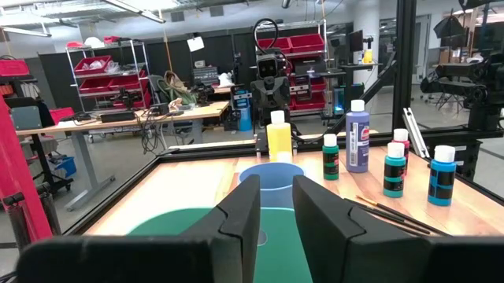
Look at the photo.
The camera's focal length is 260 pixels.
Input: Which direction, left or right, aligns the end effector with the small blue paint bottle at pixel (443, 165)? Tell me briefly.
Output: Should be right.
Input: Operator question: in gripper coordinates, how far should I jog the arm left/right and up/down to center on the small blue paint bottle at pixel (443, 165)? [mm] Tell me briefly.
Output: Go 307 millimeters right and 124 millimeters down.
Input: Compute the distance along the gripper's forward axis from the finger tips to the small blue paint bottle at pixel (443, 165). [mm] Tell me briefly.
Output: That'd be 290 millimeters.
